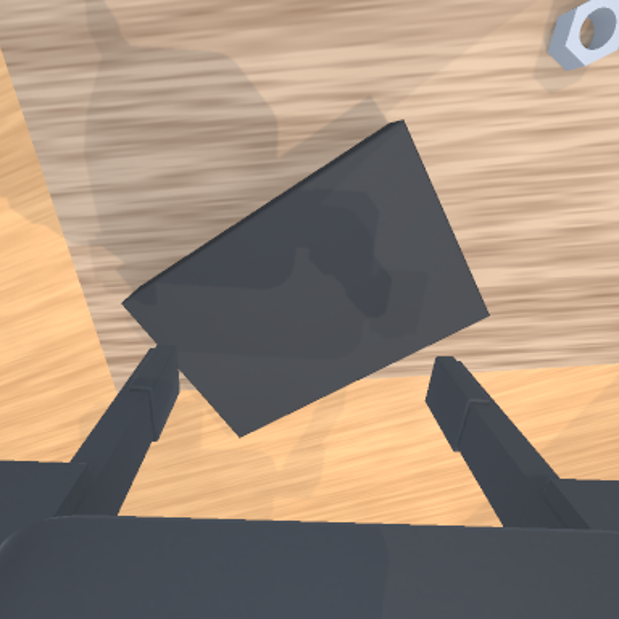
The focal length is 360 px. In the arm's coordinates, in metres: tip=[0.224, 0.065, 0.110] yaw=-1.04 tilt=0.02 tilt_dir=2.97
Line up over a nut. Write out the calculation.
Nut: pixel (603, 36)
Spot straight below the gripper: (302, 322)
Error right in the image ≈ 0.102 m
Error up in the image ≈ 0.115 m
Image right, in the arm's axes = (cos(yaw), sin(yaw)) = (cos(-1.04), sin(-1.04)) = (0.506, -0.862)
Image up, in the arm's axes = (-sin(yaw), cos(yaw)) = (0.862, 0.506)
Move = error right * image right + error up * image up = 0.102 * (0.506, -0.862) + 0.115 * (0.862, 0.506) = (0.151, -0.030) m
New position = tip + move = (0.224, 0.065) + (0.151, -0.030) = (0.375, 0.035) m
Length of the move = sqrt(0.151^2 + (-0.030)^2) = 0.154 m
Lined up before moving (within 0.02 m)? 0.154 >= 0.02, so no
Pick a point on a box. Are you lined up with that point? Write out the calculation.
Box: pixel (315, 286)
Spot straight below the gripper: (302, 322)
Error right in the image ≈ 0.003 m
Error up in the image ≈ 0.018 m
Image right, in the arm's axes = (cos(yaw), sin(yaw)) = (cos(-1.04), sin(-1.04)) = (0.506, -0.862)
Image up, in the arm's axes = (-sin(yaw), cos(yaw)) = (0.862, 0.506)
Move = error right * image right + error up * image up = 0.003 * (0.506, -0.862) + 0.018 * (0.862, 0.506) = (0.017, 0.007) m
New position = tip + move = (0.224, 0.065) + (0.017, 0.007) = (0.241, 0.072) m
Length of the move = sqrt(0.017^2 + 0.007^2) = 0.018 m
Lined up (within 0.02 m)? 0.018 < 0.02, so yes
